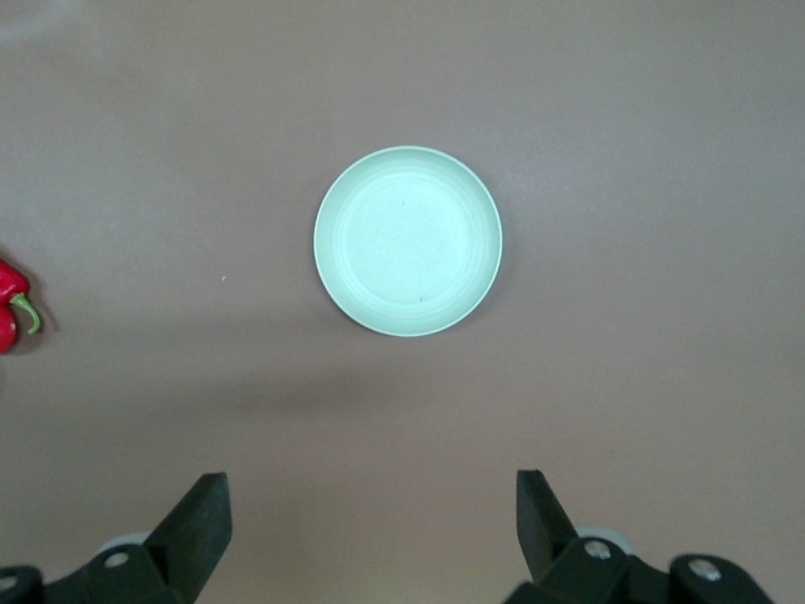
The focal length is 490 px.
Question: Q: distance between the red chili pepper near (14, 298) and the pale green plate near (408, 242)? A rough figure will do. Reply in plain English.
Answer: About 50cm apart.

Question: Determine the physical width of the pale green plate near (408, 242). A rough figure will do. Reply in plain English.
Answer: It measures about 23cm.

